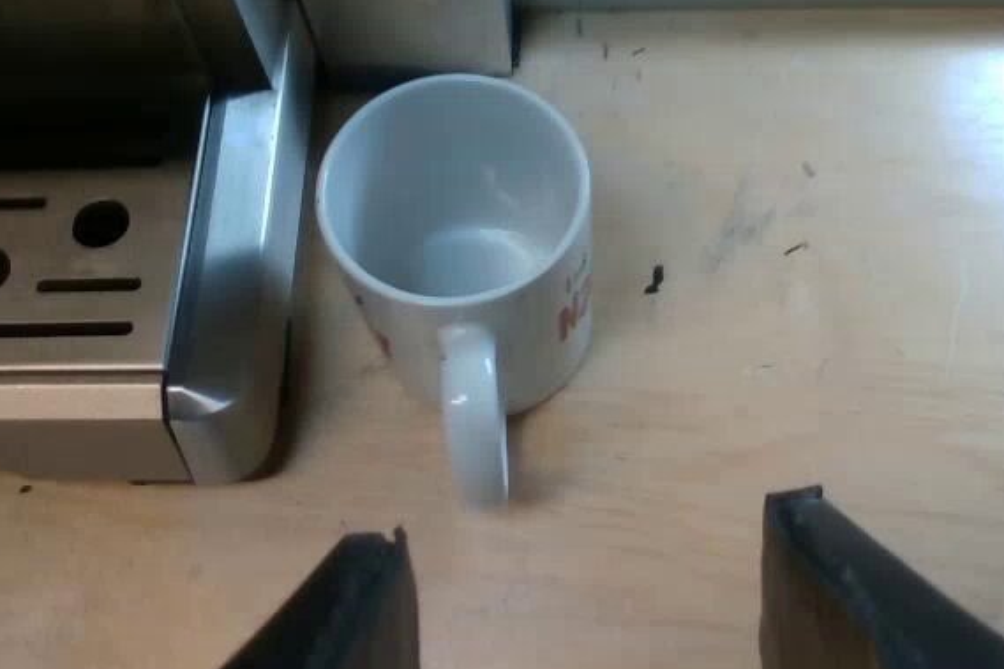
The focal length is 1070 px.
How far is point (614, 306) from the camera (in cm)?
40.9
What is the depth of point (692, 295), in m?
0.410
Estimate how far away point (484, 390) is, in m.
0.306
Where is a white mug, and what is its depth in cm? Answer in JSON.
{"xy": [456, 180], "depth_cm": 37.7}
